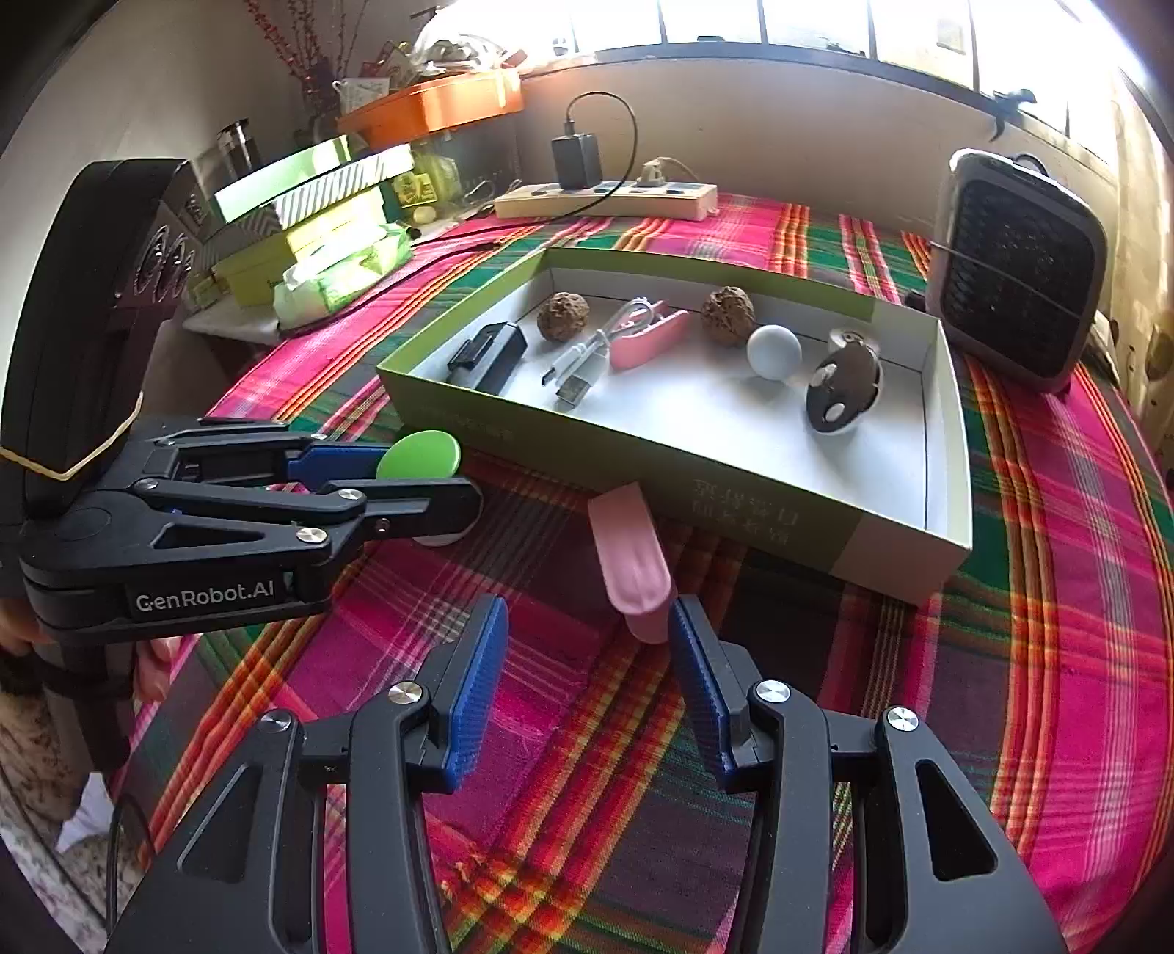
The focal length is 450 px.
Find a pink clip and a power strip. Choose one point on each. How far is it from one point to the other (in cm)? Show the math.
Pink clip: pixel (637, 577), depth ≈ 12.1 cm
Power strip: pixel (674, 200), depth ≈ 37.0 cm
Difference in the image plane ≈ 31.8 cm
Depth difference = 37.0 − 12.1 = 24.9 cm
Straight-line distance = √(difference in the image plane² + depth difference²) = √(31.8² + 24.9²) = 40.4 cm
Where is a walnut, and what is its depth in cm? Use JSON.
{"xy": [727, 312], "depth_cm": 20.1}
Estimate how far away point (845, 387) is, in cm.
15.7
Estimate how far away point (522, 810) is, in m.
0.102
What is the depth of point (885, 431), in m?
0.168
